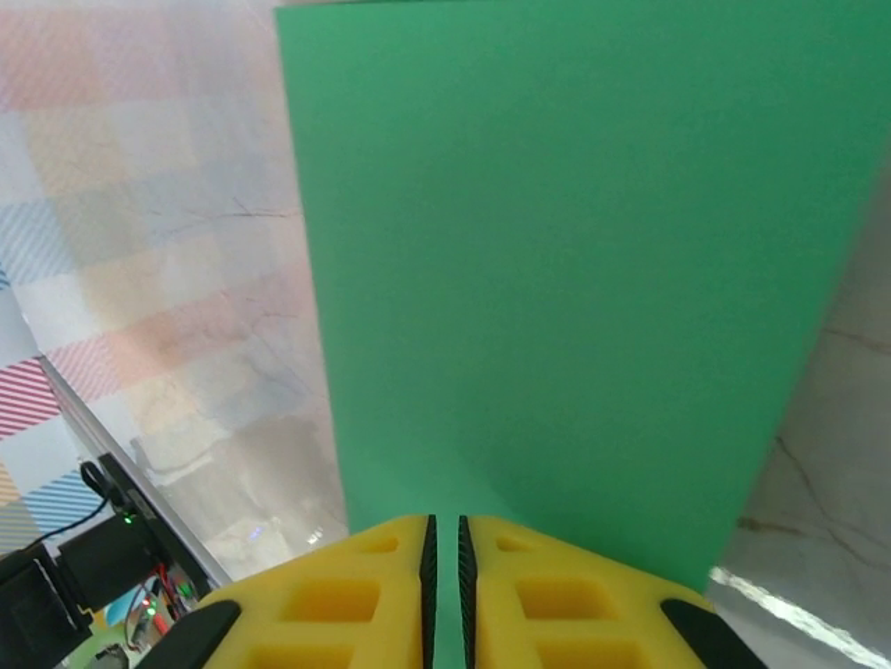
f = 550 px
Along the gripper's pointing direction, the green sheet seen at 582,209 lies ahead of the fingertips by 0.6 centimetres.
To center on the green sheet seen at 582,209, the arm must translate right.
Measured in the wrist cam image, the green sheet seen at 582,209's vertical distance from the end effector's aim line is 5.5 centimetres up.
